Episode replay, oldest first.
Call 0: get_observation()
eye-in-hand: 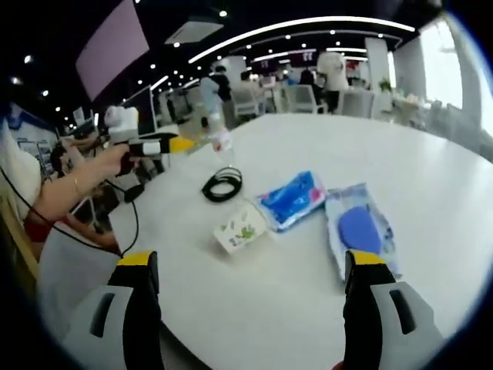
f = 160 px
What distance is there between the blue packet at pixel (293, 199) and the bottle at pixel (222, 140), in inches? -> 11.0 inches
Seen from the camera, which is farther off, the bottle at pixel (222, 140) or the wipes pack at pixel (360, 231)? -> the bottle
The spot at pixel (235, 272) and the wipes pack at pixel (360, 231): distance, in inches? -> 8.4 inches
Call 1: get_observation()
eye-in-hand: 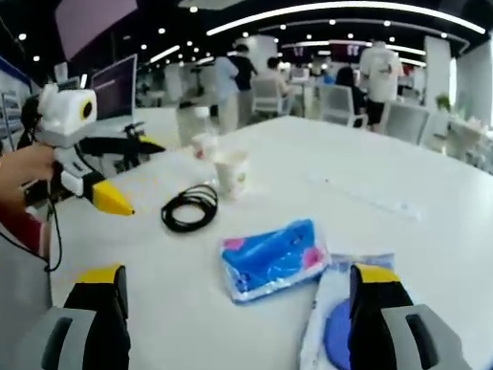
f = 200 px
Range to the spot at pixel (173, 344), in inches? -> 6.4 inches
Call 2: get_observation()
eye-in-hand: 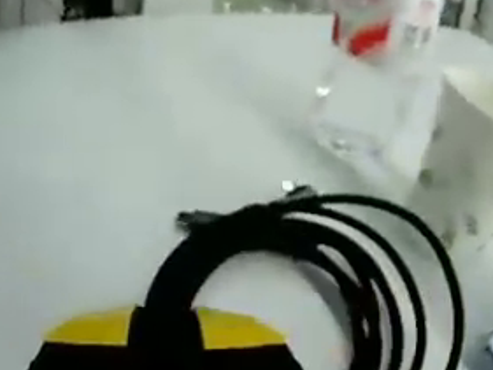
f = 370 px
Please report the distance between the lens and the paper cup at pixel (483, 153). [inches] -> 5.1 inches
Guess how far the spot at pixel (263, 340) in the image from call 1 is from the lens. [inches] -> 6.6 inches
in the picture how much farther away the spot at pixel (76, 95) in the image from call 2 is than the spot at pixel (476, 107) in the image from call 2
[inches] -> 4.0 inches
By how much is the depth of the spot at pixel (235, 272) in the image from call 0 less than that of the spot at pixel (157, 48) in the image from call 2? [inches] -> 3.3 inches
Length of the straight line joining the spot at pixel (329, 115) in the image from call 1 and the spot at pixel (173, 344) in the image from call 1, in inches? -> 100.3 inches
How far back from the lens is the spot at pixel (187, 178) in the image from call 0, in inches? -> 20.8 inches
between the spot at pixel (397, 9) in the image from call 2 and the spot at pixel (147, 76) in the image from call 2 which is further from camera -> the spot at pixel (147, 76) in the image from call 2
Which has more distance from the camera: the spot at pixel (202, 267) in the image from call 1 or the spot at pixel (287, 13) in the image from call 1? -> the spot at pixel (287, 13) in the image from call 1
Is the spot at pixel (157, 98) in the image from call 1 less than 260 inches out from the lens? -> yes
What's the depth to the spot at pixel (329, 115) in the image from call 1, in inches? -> 87.6 inches
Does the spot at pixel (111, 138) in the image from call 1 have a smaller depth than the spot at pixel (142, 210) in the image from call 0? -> yes
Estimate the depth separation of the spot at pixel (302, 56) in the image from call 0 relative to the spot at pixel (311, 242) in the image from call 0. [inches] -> 78.9 inches
